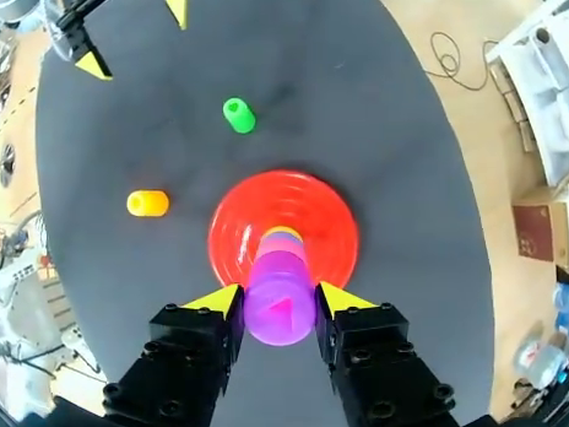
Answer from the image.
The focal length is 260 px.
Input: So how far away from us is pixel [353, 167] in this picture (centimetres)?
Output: 28.9 centimetres
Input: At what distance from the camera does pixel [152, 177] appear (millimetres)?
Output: 311 millimetres
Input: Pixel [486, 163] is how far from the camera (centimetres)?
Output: 98.3 centimetres
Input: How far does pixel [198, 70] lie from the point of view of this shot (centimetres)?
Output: 29.7 centimetres
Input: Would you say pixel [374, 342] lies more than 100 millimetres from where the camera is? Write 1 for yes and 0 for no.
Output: 0
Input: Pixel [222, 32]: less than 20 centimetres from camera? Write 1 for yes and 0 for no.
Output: 0
